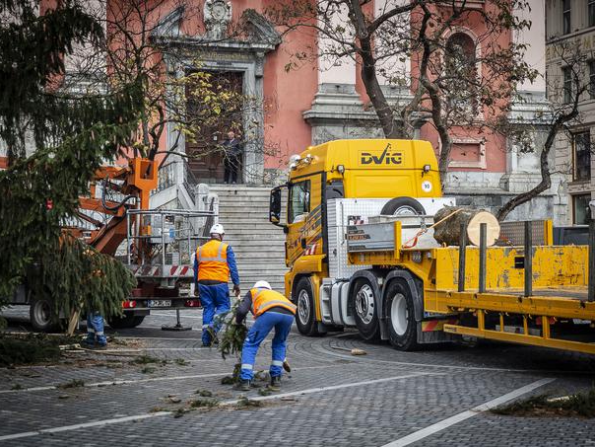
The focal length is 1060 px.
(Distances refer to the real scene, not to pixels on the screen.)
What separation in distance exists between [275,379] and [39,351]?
3.99 meters

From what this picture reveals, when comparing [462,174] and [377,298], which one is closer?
[377,298]

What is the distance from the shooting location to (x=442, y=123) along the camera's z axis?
24.3 m

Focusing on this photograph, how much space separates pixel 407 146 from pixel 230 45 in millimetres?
17015

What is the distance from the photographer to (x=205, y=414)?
387 inches

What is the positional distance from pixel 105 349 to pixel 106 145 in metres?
5.57

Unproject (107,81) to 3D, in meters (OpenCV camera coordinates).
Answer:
(-4.33, -3.24, 24.15)

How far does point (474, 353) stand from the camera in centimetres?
1552

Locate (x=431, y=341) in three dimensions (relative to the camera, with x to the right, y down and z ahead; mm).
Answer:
(1939, 1704, 15223)

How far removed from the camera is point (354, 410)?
10.00 m

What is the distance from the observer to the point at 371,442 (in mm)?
8413

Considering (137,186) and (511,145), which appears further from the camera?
(511,145)

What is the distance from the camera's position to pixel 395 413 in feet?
32.2

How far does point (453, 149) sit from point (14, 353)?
2430 cm

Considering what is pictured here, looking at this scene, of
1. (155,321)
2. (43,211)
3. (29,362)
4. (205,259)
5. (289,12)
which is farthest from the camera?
(289,12)

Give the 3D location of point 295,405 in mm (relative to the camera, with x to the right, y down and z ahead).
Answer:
(-24, 1786, 10406)

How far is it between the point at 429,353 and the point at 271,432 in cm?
704

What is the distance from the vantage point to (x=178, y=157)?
107 ft

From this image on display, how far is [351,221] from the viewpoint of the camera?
58.1ft

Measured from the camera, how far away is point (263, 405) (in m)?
10.4

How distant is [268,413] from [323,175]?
8786 mm

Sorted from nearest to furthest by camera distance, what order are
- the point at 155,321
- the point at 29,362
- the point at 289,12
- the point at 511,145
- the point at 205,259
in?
the point at 29,362
the point at 205,259
the point at 155,321
the point at 289,12
the point at 511,145

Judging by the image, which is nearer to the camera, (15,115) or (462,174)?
(15,115)
